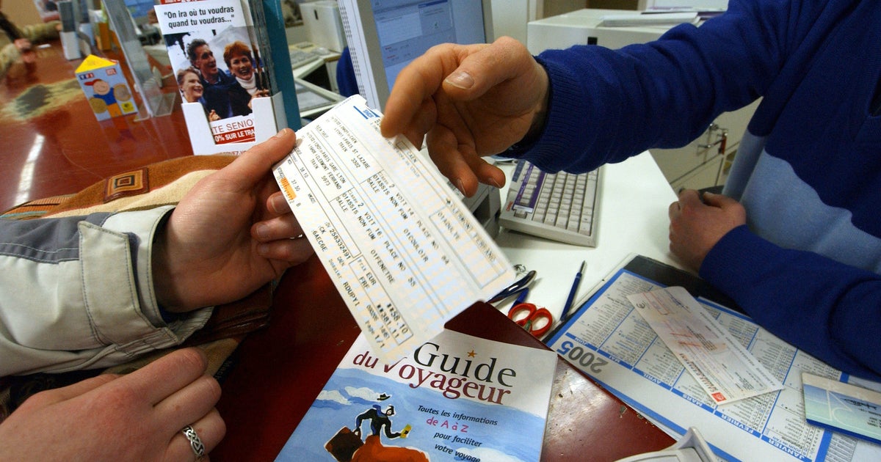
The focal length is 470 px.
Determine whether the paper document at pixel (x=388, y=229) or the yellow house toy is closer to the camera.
The paper document.

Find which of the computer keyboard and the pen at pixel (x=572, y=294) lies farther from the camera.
The computer keyboard.

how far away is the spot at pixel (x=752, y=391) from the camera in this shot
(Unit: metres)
About 0.470 meters.

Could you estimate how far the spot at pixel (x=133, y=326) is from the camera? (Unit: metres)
About 0.439 meters.

